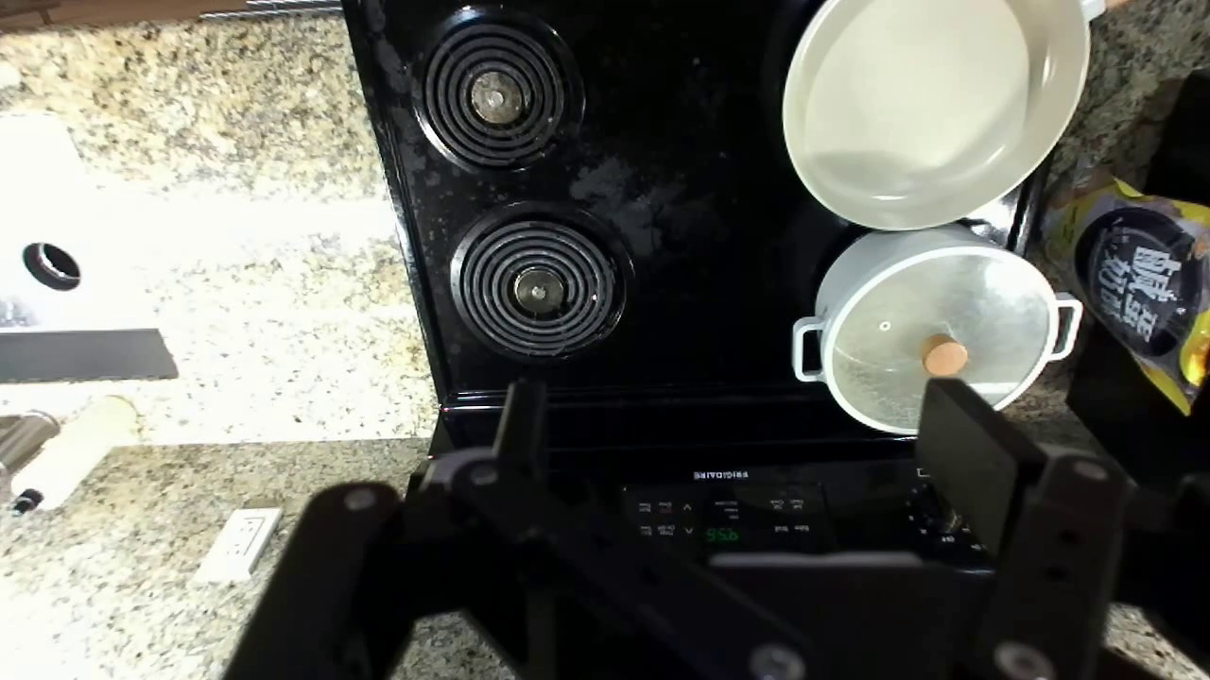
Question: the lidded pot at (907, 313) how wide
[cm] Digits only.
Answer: 24.3

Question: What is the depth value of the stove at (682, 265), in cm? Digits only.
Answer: 73.6

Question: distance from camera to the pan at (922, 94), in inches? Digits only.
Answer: 25.2

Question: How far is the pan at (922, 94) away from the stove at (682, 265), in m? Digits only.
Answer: 0.275

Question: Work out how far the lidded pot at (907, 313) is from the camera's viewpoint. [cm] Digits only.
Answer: 70.5

